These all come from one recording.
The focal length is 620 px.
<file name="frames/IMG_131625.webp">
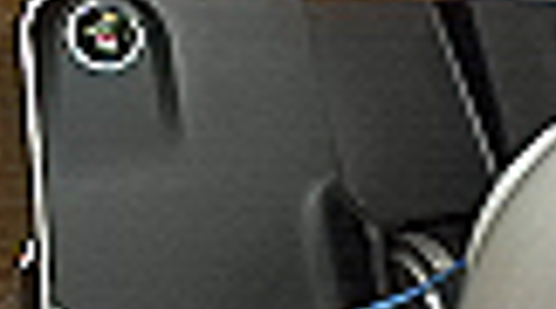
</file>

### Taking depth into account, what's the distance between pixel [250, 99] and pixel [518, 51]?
12.2 inches

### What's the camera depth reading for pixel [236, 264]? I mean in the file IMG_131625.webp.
18.5 inches

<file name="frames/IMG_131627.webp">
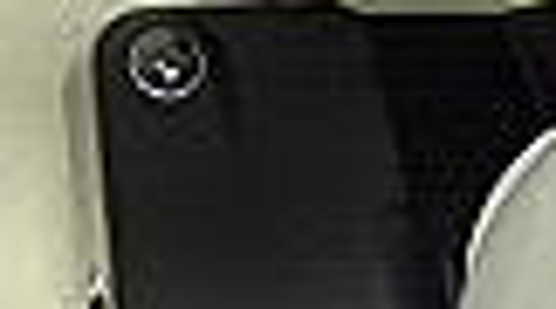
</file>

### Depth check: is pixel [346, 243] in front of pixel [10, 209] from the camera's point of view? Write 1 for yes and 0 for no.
1

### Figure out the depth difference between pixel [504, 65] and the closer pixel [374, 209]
4.9 inches

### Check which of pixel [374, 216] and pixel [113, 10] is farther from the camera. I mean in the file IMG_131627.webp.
pixel [113, 10]

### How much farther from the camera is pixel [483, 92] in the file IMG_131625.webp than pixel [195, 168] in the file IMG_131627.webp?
6.0 inches

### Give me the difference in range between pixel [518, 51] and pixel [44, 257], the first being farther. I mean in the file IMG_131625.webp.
7.6 inches

